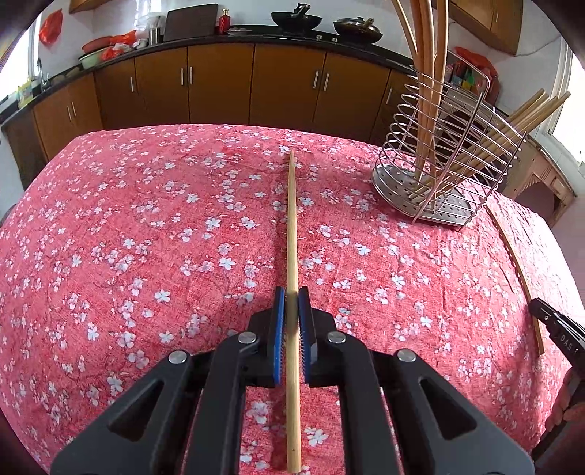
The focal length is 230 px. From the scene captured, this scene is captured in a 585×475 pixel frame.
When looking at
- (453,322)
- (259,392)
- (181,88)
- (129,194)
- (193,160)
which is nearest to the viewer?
(259,392)

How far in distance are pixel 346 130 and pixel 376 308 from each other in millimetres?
1345

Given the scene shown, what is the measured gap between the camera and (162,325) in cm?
10.5

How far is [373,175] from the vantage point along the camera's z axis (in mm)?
209

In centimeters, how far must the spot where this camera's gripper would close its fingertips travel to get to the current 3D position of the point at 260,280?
2.1

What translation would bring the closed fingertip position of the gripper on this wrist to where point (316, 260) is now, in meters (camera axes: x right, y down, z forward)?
(0.017, -0.019, 0.020)

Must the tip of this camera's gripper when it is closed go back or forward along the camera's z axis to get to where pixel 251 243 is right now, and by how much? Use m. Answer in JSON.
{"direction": "forward", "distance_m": 0.022}

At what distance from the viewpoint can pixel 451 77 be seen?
112.1 centimetres

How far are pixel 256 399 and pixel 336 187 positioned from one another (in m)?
0.183

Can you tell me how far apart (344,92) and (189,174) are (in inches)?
47.42

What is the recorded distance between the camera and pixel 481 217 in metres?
0.234

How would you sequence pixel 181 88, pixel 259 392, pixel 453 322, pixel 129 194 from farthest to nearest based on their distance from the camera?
pixel 181 88
pixel 129 194
pixel 453 322
pixel 259 392

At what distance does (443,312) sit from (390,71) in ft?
4.339

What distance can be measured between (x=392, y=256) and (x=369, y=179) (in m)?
0.099

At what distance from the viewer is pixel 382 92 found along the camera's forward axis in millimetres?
1025

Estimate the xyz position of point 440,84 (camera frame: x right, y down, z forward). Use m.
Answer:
(0.107, -0.110, 0.108)

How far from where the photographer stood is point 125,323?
0.327 feet

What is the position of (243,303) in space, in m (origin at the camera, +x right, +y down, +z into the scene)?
(-0.028, 0.038, 0.124)

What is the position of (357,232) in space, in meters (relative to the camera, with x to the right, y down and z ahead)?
(0.052, -0.004, 0.174)

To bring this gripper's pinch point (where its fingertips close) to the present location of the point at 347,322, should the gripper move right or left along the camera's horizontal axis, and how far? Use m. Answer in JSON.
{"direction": "right", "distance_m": 0.034}

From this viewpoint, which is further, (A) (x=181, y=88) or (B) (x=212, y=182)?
(A) (x=181, y=88)

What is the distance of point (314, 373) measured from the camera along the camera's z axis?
0.063m

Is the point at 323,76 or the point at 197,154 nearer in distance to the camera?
the point at 197,154

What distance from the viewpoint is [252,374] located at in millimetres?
62

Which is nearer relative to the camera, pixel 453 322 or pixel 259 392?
pixel 259 392

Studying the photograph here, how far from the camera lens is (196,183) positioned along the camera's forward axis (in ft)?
0.605

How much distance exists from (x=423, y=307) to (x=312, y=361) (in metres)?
0.111
